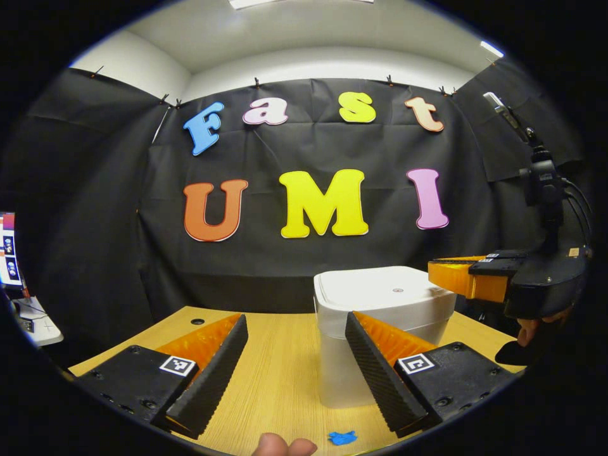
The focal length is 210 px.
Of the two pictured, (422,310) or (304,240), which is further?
(304,240)

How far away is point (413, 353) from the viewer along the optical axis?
0.08m

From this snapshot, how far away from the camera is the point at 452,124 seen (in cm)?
68.5

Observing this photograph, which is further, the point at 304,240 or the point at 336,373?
the point at 304,240

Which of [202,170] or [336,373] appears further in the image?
[202,170]

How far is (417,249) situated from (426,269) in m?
0.11

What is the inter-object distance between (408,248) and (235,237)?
2.294 feet

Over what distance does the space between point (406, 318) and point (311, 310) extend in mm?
619

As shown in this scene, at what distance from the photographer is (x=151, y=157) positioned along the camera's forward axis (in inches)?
29.73

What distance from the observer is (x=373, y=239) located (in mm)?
760

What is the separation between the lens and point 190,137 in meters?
0.81

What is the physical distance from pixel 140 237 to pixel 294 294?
2.509 ft

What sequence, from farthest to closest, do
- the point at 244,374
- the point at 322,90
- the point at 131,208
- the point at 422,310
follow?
the point at 322,90, the point at 131,208, the point at 244,374, the point at 422,310

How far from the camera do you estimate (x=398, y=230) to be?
74.8 cm

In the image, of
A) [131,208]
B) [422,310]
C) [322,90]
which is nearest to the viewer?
[422,310]

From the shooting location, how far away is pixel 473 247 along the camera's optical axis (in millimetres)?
657

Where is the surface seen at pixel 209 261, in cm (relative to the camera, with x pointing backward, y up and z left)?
(-76.1, -15.7, 38.7)

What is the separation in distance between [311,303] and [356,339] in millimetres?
679

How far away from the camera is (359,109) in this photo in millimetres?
798

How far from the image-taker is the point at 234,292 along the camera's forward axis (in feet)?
2.47

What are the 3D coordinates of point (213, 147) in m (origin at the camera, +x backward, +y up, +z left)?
(-0.798, 0.425, 0.416)

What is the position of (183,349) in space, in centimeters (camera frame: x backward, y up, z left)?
(-8.1, -8.0, 7.0)

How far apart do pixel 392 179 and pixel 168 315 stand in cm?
123.9
